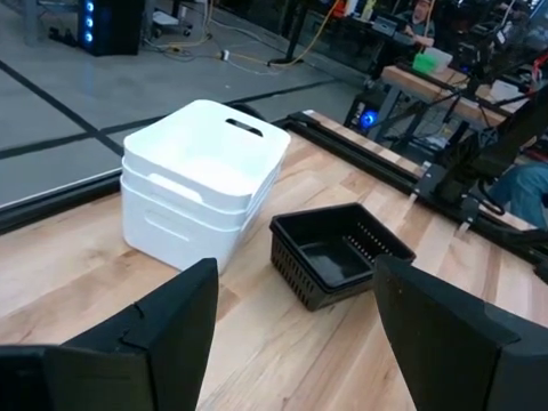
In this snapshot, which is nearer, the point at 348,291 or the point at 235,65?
the point at 348,291

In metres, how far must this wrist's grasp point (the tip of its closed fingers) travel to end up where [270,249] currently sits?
0.384

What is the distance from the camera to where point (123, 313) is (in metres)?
0.069

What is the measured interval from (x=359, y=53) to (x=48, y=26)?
317.1 cm

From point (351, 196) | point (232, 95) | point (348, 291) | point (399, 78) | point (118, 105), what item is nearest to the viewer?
point (348, 291)

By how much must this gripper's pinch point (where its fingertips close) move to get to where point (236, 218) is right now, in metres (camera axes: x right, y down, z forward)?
(-0.043, -0.007, 0.256)

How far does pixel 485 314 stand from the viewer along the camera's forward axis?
69 mm

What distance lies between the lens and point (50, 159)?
1923 millimetres

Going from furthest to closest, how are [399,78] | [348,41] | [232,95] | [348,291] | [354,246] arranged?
1. [348,41]
2. [232,95]
3. [399,78]
4. [354,246]
5. [348,291]

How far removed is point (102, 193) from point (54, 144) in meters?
1.901

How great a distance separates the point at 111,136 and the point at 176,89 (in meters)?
1.047

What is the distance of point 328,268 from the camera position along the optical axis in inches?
18.93

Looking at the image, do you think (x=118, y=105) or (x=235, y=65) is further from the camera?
(x=235, y=65)

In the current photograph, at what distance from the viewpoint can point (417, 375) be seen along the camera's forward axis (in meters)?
0.082

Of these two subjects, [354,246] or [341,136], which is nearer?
[354,246]

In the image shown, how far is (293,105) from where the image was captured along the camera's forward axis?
11.292ft

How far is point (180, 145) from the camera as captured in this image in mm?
431

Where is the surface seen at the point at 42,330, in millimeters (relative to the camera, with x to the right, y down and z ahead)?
(-204, 110, 315)

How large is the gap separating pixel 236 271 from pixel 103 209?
7.33 inches

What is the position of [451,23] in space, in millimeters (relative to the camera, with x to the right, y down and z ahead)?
(1587, -1631, 3349)

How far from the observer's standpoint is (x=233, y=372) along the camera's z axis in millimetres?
338

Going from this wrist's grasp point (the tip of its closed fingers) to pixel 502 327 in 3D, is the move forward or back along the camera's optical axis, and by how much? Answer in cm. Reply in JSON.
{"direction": "back", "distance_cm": 4.5}

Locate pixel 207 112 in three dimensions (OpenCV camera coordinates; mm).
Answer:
(-88, -123, 486)

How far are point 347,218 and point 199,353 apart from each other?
45.7 centimetres

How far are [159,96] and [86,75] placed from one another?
584mm

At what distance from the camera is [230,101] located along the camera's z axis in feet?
10.681

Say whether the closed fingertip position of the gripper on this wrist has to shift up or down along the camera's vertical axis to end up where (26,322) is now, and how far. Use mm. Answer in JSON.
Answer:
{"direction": "down", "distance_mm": 83}
